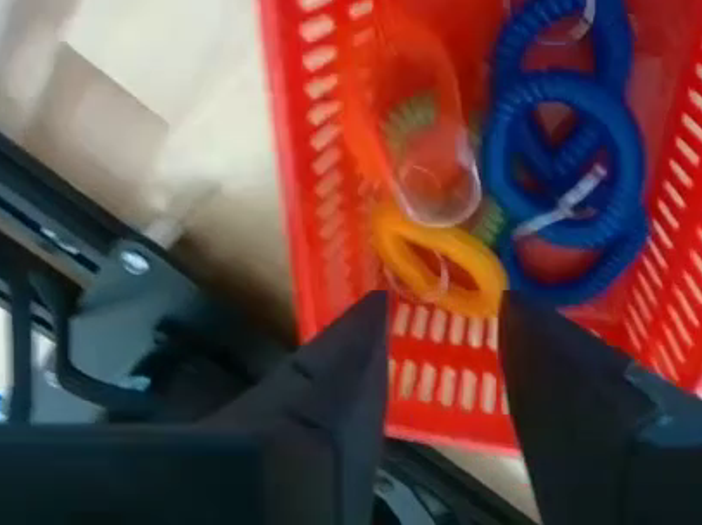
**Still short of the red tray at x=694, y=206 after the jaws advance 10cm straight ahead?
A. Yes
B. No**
B. No

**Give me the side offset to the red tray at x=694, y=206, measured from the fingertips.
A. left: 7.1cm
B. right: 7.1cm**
B. right: 7.1cm

